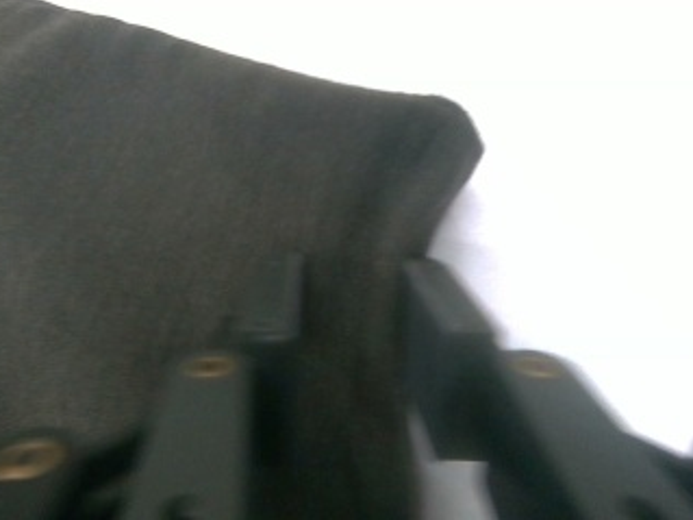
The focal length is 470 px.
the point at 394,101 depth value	11.6 cm
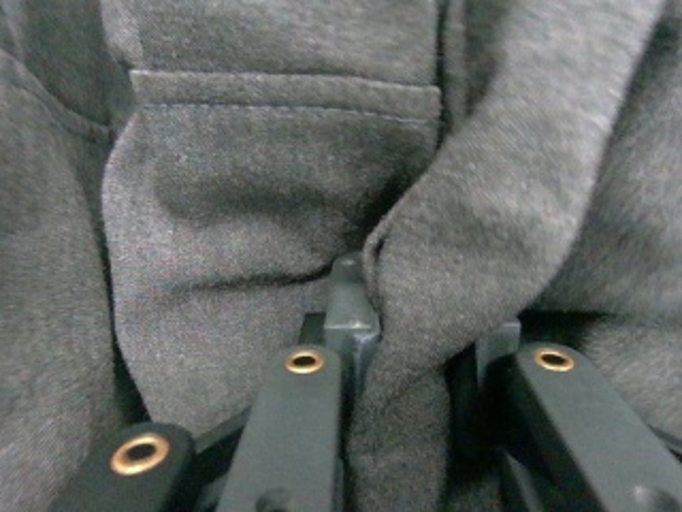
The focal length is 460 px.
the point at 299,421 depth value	6.0 cm
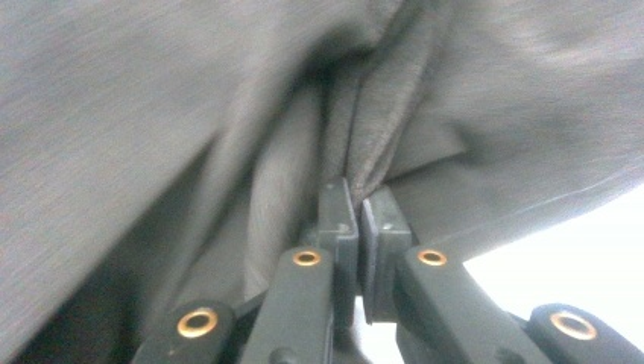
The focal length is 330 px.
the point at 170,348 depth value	5.1 cm
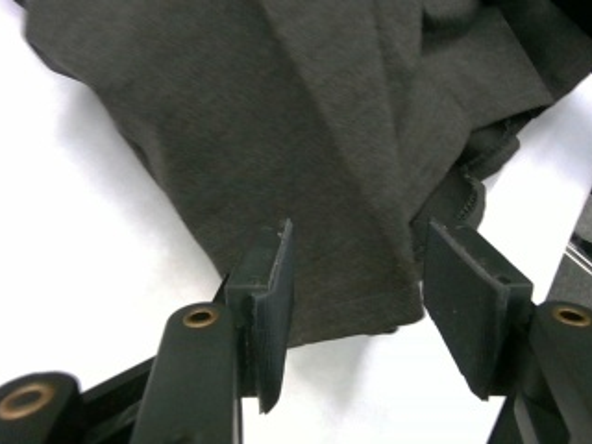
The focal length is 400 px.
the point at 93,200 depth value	19.6 cm
